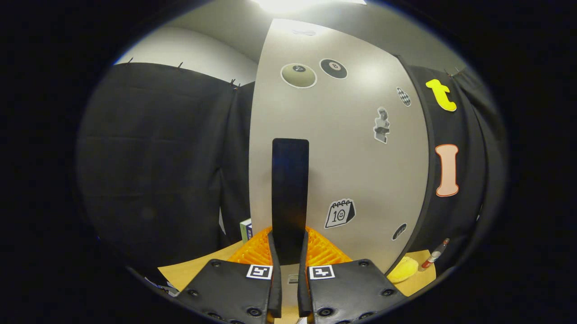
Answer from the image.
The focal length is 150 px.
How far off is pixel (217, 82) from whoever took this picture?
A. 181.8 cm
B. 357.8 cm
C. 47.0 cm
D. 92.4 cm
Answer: D
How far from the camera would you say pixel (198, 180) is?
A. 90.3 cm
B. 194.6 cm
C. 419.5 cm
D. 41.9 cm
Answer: A
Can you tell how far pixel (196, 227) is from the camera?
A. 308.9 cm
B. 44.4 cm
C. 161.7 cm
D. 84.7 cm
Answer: D
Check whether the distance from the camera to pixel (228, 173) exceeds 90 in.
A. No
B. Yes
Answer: A
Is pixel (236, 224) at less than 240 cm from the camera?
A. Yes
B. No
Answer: A
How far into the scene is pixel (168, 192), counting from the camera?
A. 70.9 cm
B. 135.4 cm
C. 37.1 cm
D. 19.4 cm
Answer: A
